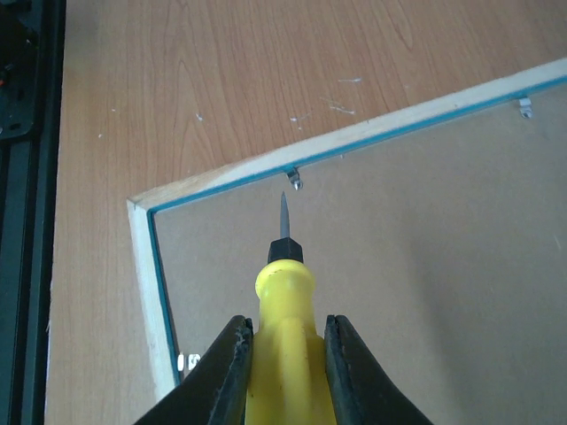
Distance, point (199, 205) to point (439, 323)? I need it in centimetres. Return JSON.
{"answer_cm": 19}
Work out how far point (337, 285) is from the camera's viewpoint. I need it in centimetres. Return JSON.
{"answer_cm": 24}
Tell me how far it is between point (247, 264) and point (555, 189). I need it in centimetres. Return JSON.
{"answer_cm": 22}
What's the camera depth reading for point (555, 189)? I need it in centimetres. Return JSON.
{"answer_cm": 24}
